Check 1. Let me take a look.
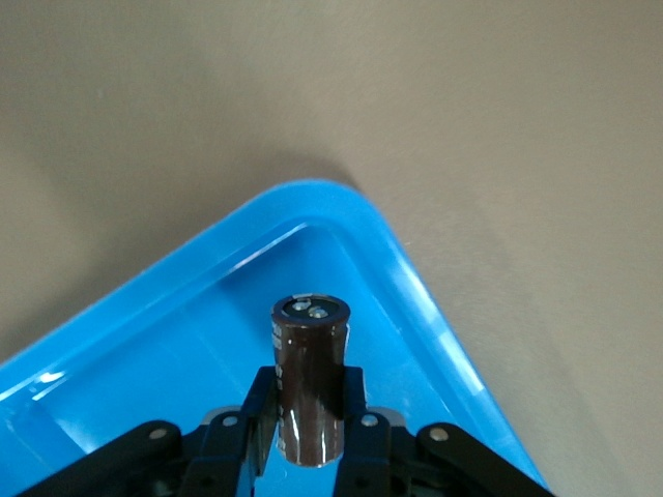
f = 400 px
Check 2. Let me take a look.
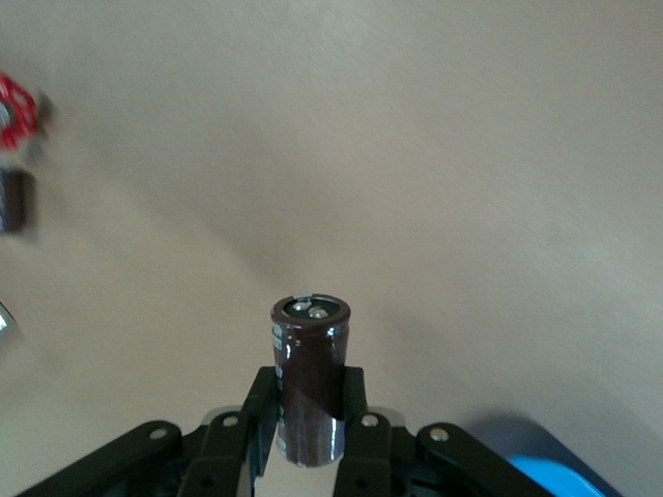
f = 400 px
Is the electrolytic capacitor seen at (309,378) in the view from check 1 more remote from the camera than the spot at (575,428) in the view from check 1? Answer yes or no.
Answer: No.
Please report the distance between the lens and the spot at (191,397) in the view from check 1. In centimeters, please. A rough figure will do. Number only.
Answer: 22
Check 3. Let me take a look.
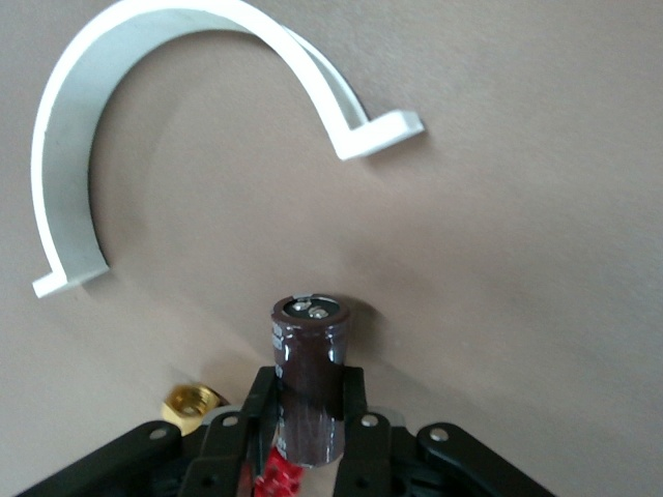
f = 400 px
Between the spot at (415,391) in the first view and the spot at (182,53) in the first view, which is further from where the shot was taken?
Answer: spot at (415,391) in the first view
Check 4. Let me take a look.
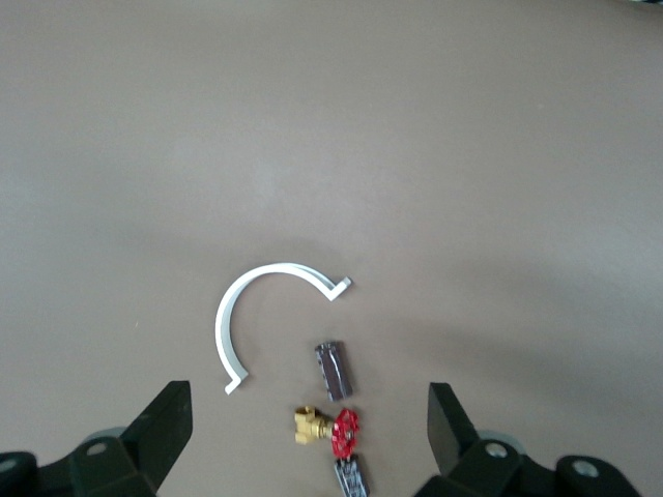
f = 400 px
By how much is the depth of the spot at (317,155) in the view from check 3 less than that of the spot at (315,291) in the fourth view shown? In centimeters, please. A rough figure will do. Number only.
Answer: 31
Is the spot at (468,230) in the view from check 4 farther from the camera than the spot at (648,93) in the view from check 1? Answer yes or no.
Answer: Yes.
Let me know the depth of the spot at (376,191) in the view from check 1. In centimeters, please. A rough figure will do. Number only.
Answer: 19
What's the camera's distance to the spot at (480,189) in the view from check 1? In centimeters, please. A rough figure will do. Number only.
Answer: 19
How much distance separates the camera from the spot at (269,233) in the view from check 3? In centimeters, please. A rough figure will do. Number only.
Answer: 18
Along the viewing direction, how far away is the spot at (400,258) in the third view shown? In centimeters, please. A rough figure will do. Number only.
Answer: 16
